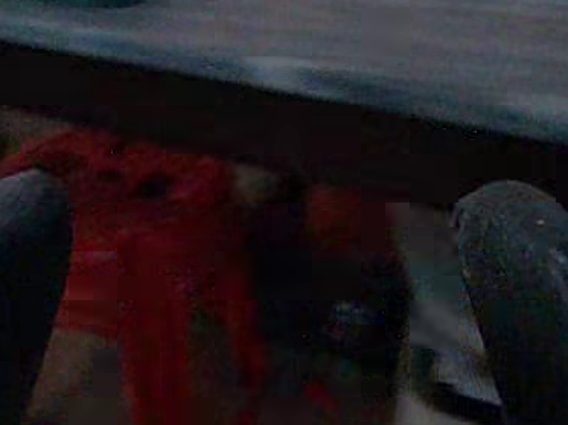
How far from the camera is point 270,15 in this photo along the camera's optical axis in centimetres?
43.3

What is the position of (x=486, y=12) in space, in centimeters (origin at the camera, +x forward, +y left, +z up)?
(45.4, -14.6, 14.5)

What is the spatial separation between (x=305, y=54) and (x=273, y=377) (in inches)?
28.28

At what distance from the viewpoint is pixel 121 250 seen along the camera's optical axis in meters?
0.592

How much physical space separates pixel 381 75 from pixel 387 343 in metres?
0.705

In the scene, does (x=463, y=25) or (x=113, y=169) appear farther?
(x=113, y=169)

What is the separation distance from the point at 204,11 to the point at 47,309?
38.4cm

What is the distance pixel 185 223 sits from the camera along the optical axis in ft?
2.112

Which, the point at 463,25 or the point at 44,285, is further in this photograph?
the point at 463,25

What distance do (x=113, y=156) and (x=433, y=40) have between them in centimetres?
45.7

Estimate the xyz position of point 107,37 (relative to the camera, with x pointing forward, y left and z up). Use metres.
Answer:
(0.393, 0.118, 0.117)

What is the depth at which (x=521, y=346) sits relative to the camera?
84 millimetres

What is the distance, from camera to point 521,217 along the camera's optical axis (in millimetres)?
89

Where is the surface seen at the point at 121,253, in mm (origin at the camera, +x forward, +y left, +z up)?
(591, 159, -40)

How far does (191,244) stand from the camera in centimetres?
62.8

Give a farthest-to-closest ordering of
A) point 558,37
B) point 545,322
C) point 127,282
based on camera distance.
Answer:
point 127,282, point 558,37, point 545,322

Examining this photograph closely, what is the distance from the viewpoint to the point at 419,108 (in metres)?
0.338

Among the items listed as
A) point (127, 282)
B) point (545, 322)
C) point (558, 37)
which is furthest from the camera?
point (127, 282)

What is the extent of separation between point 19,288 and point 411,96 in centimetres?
29.0

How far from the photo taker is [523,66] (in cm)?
37.4

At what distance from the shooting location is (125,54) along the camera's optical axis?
0.391m

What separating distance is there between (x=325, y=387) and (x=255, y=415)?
125mm

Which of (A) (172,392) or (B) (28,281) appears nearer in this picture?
(B) (28,281)
